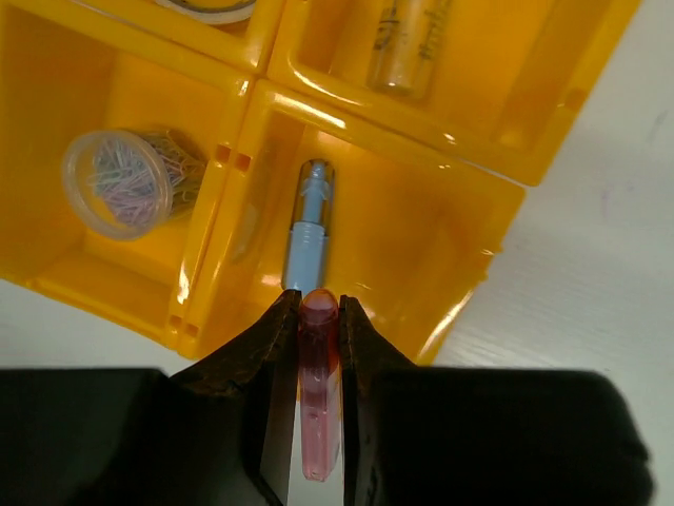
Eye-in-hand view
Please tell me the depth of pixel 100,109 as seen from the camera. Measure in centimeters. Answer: 24.5 centimeters, roughly.
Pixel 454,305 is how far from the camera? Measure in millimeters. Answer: Depth: 185 millimeters.
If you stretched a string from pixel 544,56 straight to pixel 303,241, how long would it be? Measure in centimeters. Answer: Close to 15.6 centimeters.
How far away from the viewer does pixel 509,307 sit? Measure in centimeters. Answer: It's about 26.3 centimeters away.
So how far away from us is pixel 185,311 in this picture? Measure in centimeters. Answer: It's roughly 20.2 centimeters from the lens.
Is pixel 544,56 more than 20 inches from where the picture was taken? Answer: Nope.
